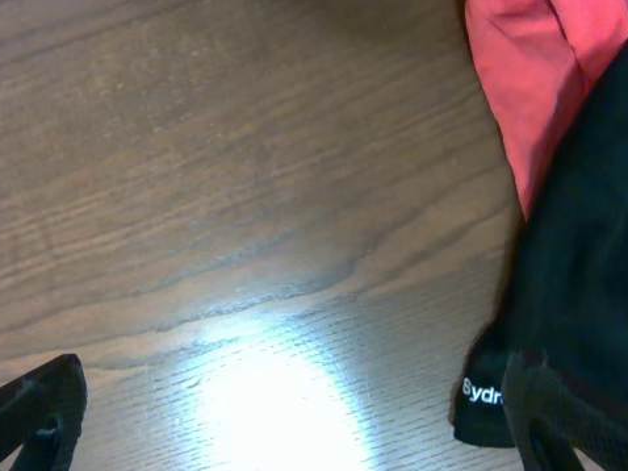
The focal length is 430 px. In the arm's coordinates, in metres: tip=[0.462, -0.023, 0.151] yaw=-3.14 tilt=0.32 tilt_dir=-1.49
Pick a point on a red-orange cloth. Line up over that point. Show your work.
Red-orange cloth: pixel (547, 41)
Going straight down, the gripper lands at: (298, 263)
Gap right in the image ≈ 0.129 m
Gap up in the image ≈ 0.122 m
Image right, in the arm's axes = (cos(yaw), sin(yaw)) = (cos(-3.14), sin(-3.14)) = (-1.000, -0.002)
Image up, in the arm's axes = (-sin(yaw), cos(yaw)) = (0.002, -1.000)
Move = gap right · image right + gap up · image up = 0.129 · (-1.000, -0.002) + 0.122 · (0.002, -1.000) = (-0.129, -0.122) m
Target = tip + move = (0.462, -0.023) + (-0.129, -0.122) = (0.333, -0.145) m
Length of the move = √((-0.129)² + (-0.122)²) = 0.178 m
Already lined up (within 0.02 m)? 0.178 ≥ 0.02, so no
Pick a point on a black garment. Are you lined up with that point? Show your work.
Black garment: pixel (597, 313)
Going straight down, the gripper lands at: (298, 263)
Gap right in the image ≈ 0.165 m
Gap up in the image ≈ -0.023 m
Image right, in the arm's axes = (cos(yaw), sin(yaw)) = (cos(-3.14), sin(-3.14)) = (-1.000, -0.002)
Image up, in the arm's axes = (-sin(yaw), cos(yaw)) = (0.002, -1.000)
Move = gap right · image right + gap up · image up = 0.165 · (-1.000, -0.002) + (-0.023) · (0.002, -1.000) = (-0.165, 0.023) m
Target = tip + move = (0.462, -0.023) + (-0.165, 0.023) = (0.297, 0.000) m
Length of the move = √((-0.165)² + 0.023²) = 0.167 m
Lined up (within 0.02 m)? 0.167 ≥ 0.02, so no
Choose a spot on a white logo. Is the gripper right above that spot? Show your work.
White logo: pixel (488, 394)
Going straight down, the gripper lands at: (298, 263)
Gap right in the image ≈ 0.113 m
Gap up in the image ≈ -0.076 m
Image right, in the arm's axes = (cos(yaw), sin(yaw)) = (cos(-3.14), sin(-3.14)) = (-1.000, -0.002)
Image up, in the arm's axes = (-sin(yaw), cos(yaw)) = (0.002, -1.000)
Move = gap right · image right + gap up · image up = 0.113 · (-1.000, -0.002) + (-0.076) · (0.002, -1.000) = (-0.113, 0.076) m
Target = tip + move = (0.462, -0.023) + (-0.113, 0.076) = (0.349, 0.053) m
Length of the move = √((-0.113)² + 0.076²) = 0.136 m
Lined up (within 0.02 m)? 0.136 ≥ 0.02, so no
